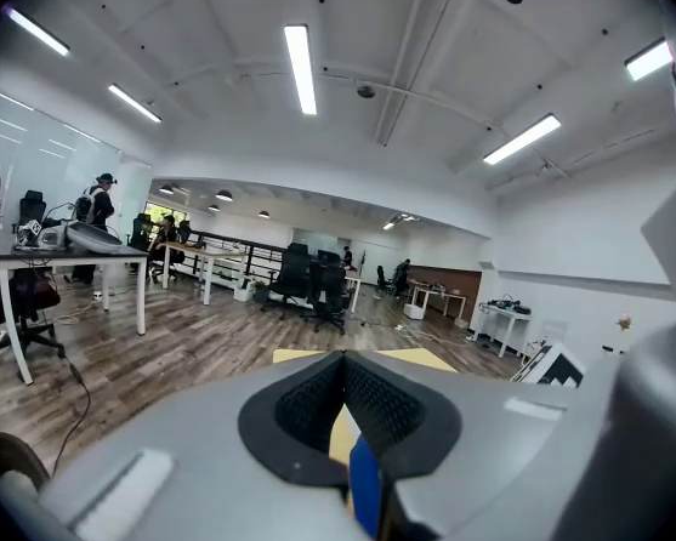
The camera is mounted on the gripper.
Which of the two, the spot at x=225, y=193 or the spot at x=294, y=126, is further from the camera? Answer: the spot at x=225, y=193
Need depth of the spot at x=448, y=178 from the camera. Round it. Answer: 3.2 meters
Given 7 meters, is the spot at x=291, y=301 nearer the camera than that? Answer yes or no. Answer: yes
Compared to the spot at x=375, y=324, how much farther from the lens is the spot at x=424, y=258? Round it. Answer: 2.1 meters
